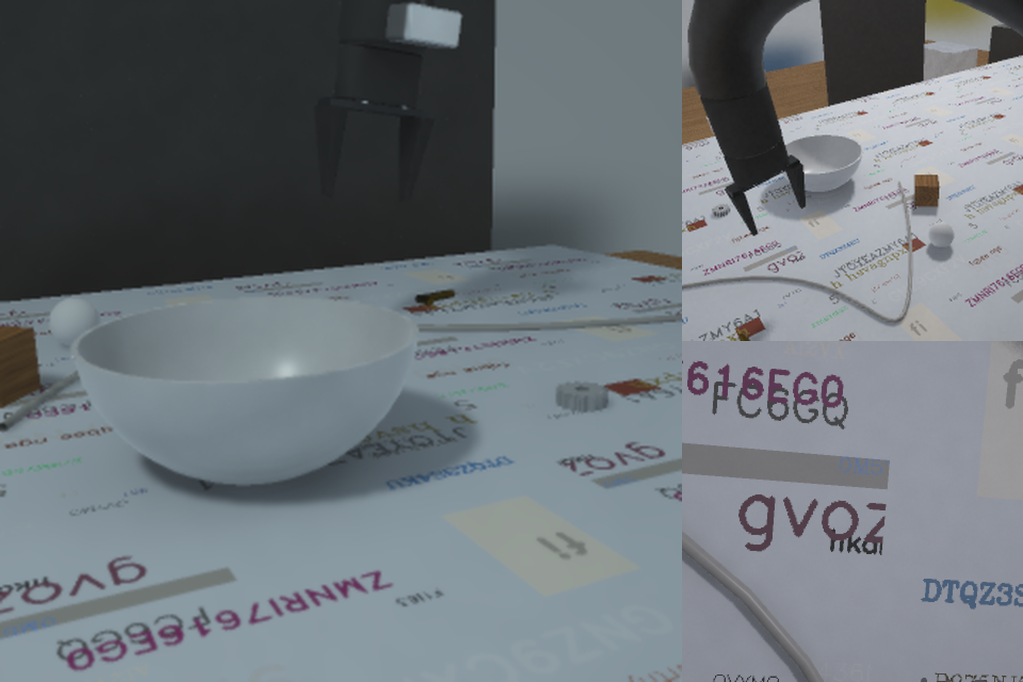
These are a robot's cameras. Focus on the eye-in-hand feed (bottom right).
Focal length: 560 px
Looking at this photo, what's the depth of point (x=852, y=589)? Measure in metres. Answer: 0.216m
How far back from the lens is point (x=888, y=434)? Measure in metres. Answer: 0.215m
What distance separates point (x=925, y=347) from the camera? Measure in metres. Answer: 0.216m
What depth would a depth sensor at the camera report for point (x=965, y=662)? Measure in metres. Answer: 0.227m
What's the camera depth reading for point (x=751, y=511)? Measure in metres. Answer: 0.206m
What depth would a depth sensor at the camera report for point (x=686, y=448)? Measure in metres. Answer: 0.200m
